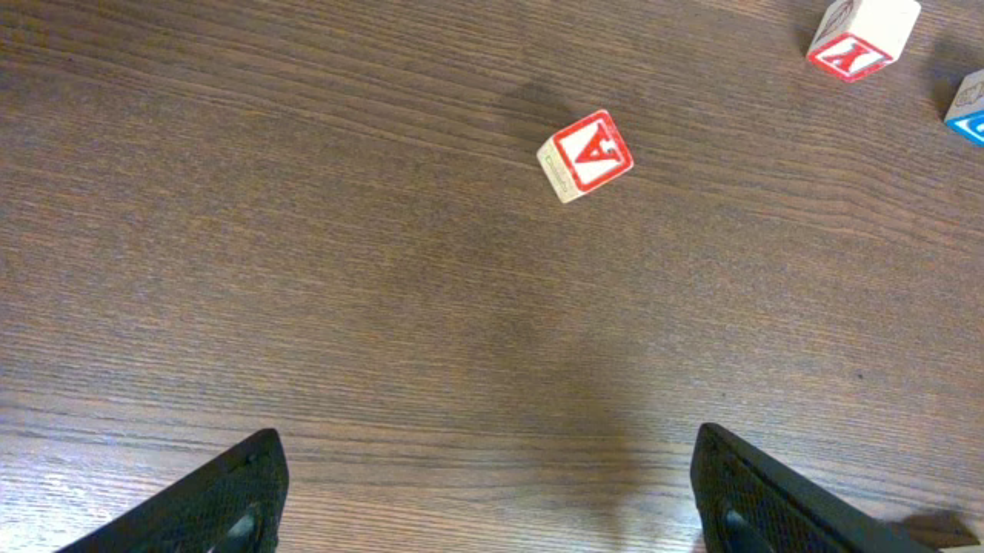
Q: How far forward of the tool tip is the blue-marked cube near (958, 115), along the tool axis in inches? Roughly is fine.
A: 9
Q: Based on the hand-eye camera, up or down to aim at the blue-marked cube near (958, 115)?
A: up
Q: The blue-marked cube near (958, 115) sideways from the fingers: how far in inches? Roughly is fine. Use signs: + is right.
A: 10
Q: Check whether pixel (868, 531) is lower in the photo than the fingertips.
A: yes
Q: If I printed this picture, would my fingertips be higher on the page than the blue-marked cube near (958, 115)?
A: no
